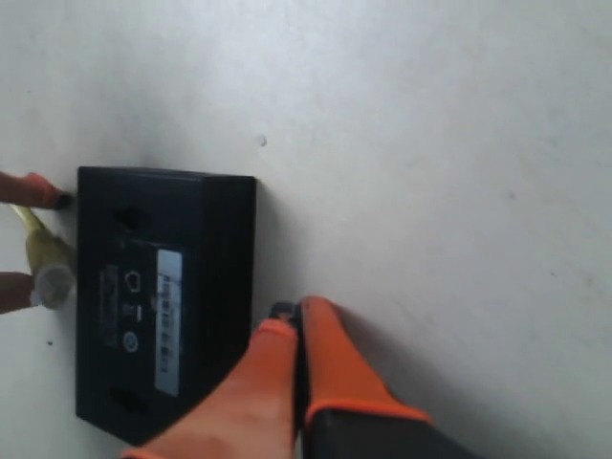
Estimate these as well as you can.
Need to know the nearer one: the spot at (233,257) or the spot at (321,347). Answer: spot at (321,347)
depth from camera for the spot at (370,402)
I need it in metres. A rough figure will do. Number only. Answer: 0.07
how far apart the spot at (601,362) and the spot at (233,257)
I need it in metres. A rough figure will do. Number only. Answer: 0.09
As seen in the photo, which lies farther from the camera: the spot at (601,362) or the spot at (318,50)? Answer: spot at (318,50)
Looking at this photo, what's the depth of the spot at (527,360) in metres? A rough figure will do. Number only. Answer: 0.11
What depth would a depth sensor at the camera report for the spot at (81,220) in metres? A rough figure will do. Number only. Answer: 0.15
